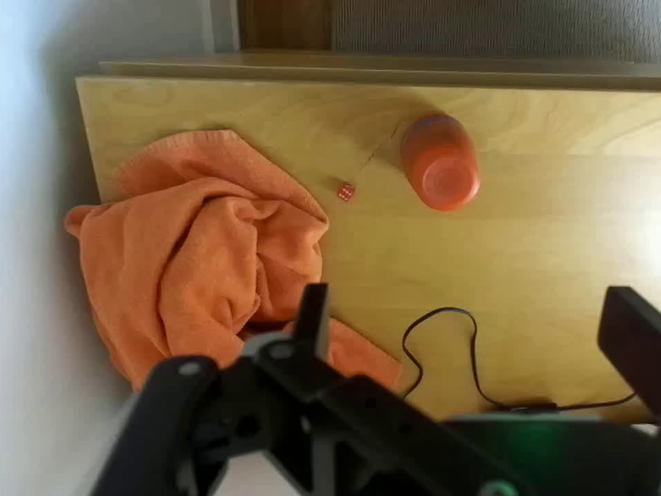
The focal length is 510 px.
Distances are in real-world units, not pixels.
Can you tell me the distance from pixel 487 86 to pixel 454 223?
0.504 feet

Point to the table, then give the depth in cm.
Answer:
[544,227], 56.6 cm

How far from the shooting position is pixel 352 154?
55.6cm

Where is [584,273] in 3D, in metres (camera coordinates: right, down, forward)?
(0.304, 0.031, 0.584)

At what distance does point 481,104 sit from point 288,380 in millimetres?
480

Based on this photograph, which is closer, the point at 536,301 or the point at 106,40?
the point at 536,301

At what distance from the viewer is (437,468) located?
0.072m

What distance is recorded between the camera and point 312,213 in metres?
0.571

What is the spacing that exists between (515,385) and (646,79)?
1.320ft

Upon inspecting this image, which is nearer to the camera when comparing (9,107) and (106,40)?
(9,107)

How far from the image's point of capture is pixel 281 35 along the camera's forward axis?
49.00 inches

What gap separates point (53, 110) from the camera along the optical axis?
2.008 feet

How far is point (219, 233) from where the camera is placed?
525 mm

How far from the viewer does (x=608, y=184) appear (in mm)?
538

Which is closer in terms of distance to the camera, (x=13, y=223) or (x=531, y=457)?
(x=531, y=457)

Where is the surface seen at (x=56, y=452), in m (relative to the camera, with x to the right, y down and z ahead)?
(-0.334, 0.251, 0.646)

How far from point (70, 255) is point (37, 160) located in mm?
123

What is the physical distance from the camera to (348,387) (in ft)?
0.309
